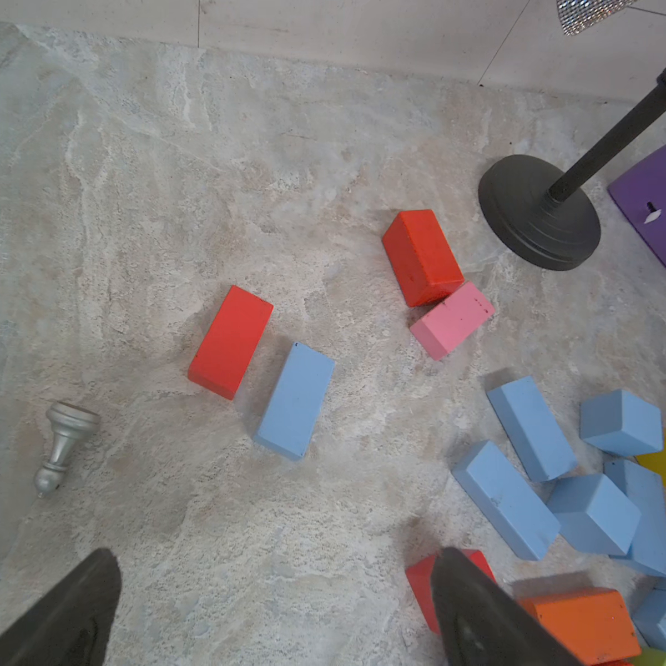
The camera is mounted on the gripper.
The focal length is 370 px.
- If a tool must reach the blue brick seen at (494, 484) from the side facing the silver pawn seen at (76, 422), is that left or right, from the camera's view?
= left
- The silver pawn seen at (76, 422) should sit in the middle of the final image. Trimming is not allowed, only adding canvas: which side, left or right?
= left
